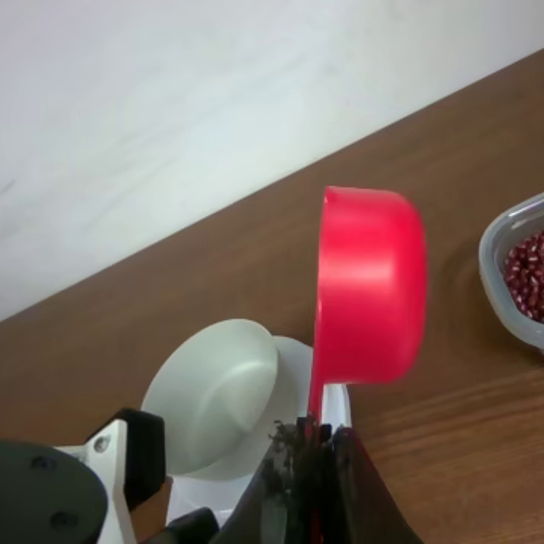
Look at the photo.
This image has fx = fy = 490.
Operator: Based on the wrist camera image, which vertical direction must the end effector shift to point directly at the scoop at 370,281? Use a full sentence.
Robot: For pointing at the scoop at 370,281, the required shift in the wrist image is up.
Operator: Let me know the depth of the scoop at 370,281. Round it. Use a full sentence.
Robot: Measured from the camera, the scoop at 370,281 is 4 in away.
